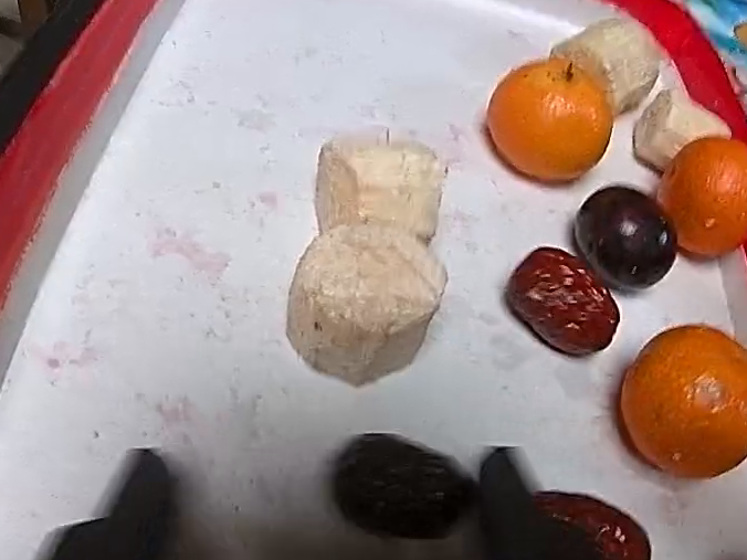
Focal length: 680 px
**To put the red date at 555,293 on the opposite side of the orange at 690,392 in the camera's view, should it be moved right or left?**
right

**If the picture were rotated 90 degrees to the left, would the orange at 690,392 sit above or below the red date?**
above

**Would the dark fruit at 622,233 survive a crop that discards the right half of the image?**
no

**To centre the dark fruit at 622,233 in the photo, should the dark fruit at 622,233 be slid left or right, as seen from the camera?**
left

